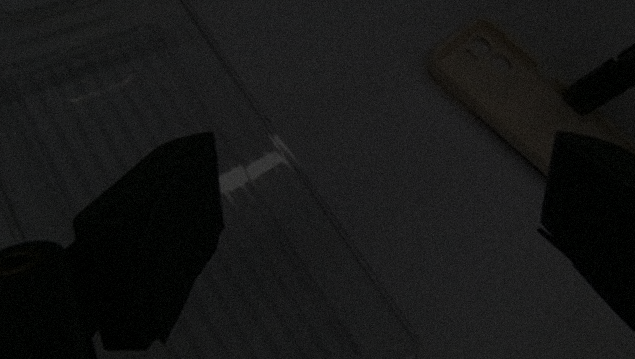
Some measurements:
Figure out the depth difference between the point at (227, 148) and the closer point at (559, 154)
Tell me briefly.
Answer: 0.172m behind.
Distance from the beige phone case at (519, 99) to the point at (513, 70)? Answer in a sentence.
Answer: It comes to 0.028m.
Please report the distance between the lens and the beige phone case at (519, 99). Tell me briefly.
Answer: 0.315m or so.
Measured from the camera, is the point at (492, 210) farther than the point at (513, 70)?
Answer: no
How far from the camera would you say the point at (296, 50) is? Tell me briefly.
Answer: Around 0.297m.
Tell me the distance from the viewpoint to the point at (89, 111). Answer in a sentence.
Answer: It's 0.254m away.
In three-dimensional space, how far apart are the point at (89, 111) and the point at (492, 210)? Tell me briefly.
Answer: 0.252m
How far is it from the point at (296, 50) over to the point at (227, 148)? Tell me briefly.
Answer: Around 0.090m, point to point.
